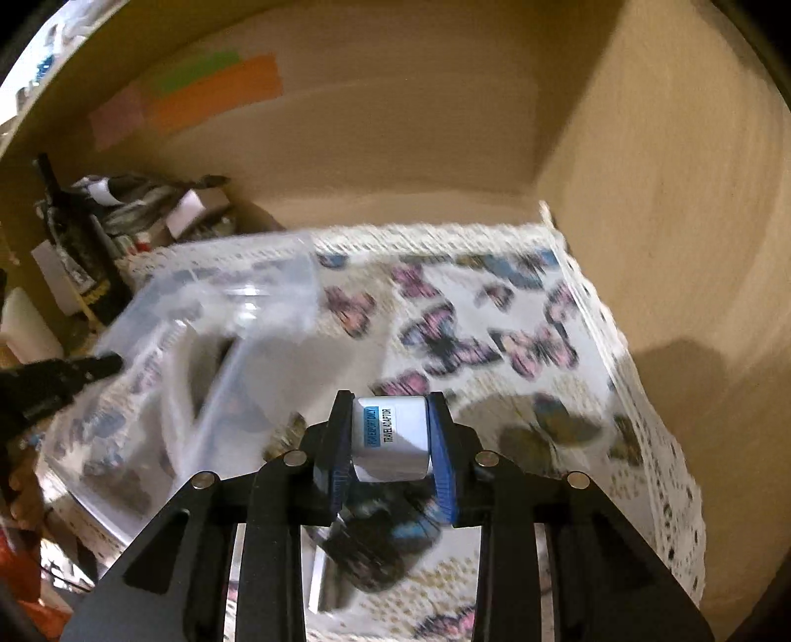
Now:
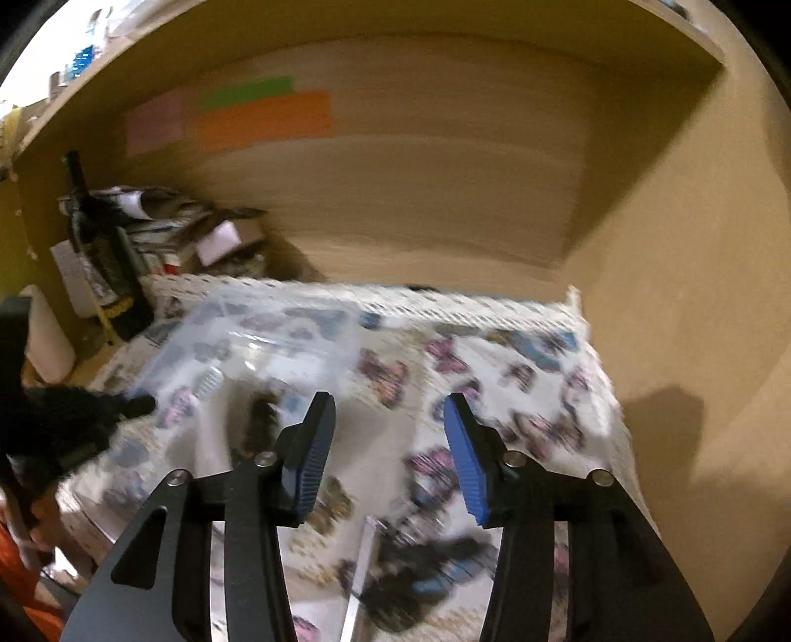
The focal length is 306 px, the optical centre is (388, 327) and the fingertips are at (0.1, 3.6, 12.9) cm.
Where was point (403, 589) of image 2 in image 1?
[379, 536]
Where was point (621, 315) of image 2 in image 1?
[595, 225]
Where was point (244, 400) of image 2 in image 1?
[212, 351]
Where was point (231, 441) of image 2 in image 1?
[197, 390]
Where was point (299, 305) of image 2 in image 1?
[265, 258]
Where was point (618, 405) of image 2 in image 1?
[607, 309]
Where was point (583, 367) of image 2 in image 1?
[566, 282]
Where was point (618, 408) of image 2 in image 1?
[607, 313]
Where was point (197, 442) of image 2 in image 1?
[163, 396]
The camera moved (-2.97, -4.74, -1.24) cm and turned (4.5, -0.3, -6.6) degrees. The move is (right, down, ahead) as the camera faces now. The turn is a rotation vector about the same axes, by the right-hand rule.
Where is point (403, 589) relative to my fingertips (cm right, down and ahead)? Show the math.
In image 1: (379, 536)
Lens distortion: too large to triangulate
Depth ≈ 15.1 cm
Right of the camera ≈ 1.0 cm
Down from the camera ≈ 17.9 cm
From the fingertips = (right, down, depth) - fingertips = (1.0, 17.9, 15.1) - (0.1, 3.6, 12.9) = (0.9, 14.3, 2.2) cm
Between the fingers? no
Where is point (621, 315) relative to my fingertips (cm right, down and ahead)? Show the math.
In image 1: (595, 225)
Lens distortion: too large to triangulate
Depth ≈ 23.0 cm
Right of the camera ≈ 22.3 cm
Down from the camera ≈ -1.2 cm
From the fingertips = (right, down, depth) - fingertips = (22.3, -1.2, 23.0) - (0.1, 3.6, 12.9) = (22.2, -4.8, 10.1) cm
Between the fingers? no
